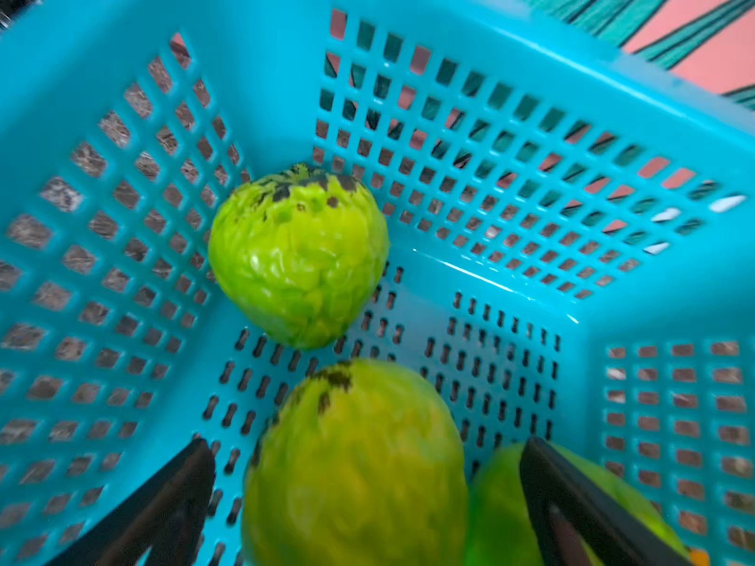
> What's the sideways correction so the jaws line up with the blue basket at 654,304?
A. 5.5 in to the right
B. 5.5 in to the left
A
> Along the line the hand is pointing, how far ahead of the fingertips does the blue basket at 654,304 lie?
A. 2.6 in
B. 4.8 in
A
> In the wrist image, what vertical offset does the blue basket at 654,304 have from the end effector's pointing axis? Give it in inches.
0.3 in up
